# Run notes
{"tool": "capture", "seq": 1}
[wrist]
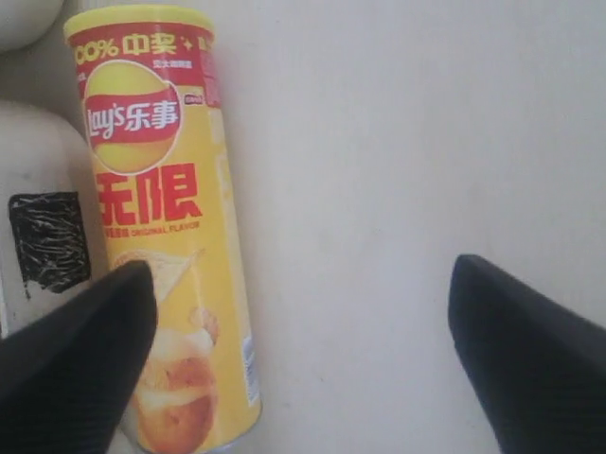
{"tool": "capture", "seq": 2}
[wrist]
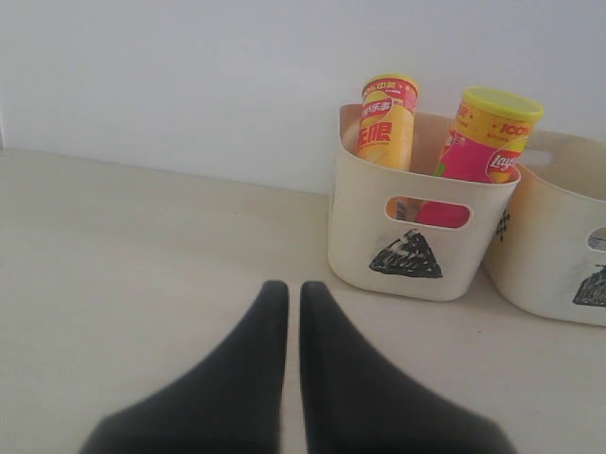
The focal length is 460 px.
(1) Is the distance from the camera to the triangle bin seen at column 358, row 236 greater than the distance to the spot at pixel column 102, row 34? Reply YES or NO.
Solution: NO.
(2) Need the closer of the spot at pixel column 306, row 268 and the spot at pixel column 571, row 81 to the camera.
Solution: The spot at pixel column 306, row 268.
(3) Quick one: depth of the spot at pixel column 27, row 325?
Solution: Approximately 376 millimeters.
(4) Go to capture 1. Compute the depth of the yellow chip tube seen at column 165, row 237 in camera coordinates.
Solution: Approximately 213 millimeters.
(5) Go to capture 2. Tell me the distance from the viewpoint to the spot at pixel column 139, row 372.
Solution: Approximately 348 millimeters.
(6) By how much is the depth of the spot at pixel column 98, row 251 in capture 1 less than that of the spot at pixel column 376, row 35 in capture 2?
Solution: 315 millimeters.
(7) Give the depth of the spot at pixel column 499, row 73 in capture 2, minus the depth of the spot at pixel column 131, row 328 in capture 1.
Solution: 493 millimeters.
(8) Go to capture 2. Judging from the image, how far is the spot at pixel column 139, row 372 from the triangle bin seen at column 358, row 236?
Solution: Approximately 225 millimeters.
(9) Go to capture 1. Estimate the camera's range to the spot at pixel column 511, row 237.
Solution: Approximately 247 millimeters.
